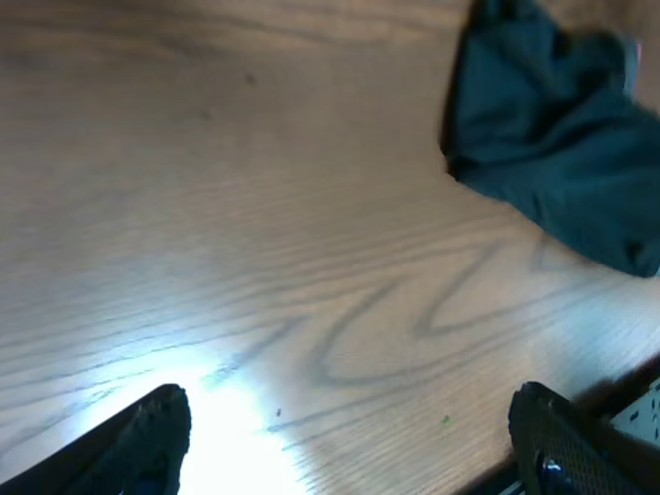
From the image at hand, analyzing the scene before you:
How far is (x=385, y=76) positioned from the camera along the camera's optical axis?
33.5 cm

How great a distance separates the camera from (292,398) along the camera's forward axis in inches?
12.37

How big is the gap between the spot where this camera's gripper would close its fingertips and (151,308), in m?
0.210

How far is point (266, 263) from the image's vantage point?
0.992ft

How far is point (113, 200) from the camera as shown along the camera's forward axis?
0.263 meters

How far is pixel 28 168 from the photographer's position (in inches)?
9.65

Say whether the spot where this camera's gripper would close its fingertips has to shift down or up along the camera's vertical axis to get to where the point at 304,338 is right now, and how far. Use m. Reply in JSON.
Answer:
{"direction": "down", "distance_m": 0.030}

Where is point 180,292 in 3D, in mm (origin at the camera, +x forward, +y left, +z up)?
(281, 92, -28)

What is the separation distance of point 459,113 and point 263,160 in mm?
167

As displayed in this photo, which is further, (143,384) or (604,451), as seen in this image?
(143,384)

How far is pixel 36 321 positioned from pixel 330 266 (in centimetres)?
17.8

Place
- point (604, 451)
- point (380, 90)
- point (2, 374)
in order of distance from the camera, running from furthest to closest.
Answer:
point (380, 90), point (2, 374), point (604, 451)

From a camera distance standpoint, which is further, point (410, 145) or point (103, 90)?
point (410, 145)

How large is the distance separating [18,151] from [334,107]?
19.1cm

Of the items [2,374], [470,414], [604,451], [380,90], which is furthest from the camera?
[470,414]

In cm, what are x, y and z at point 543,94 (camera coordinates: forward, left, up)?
(37.2, -18.3, 13.1)

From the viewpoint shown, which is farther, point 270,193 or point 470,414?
point 470,414

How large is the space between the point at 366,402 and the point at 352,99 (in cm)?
22.6

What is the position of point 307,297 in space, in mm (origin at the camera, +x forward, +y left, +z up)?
(316, 16, -35)

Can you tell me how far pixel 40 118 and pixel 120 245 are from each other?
78 mm

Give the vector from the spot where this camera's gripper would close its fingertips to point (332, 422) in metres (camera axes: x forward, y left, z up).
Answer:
(0.233, 0.002, -0.095)

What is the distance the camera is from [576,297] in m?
0.440

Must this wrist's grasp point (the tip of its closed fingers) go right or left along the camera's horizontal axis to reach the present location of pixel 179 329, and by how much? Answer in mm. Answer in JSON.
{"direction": "left", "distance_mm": 97}

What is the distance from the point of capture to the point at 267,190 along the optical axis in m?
0.301

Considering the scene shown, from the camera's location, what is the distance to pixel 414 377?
1.173 ft

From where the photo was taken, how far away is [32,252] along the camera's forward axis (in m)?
0.248

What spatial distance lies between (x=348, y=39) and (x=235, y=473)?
0.311 meters
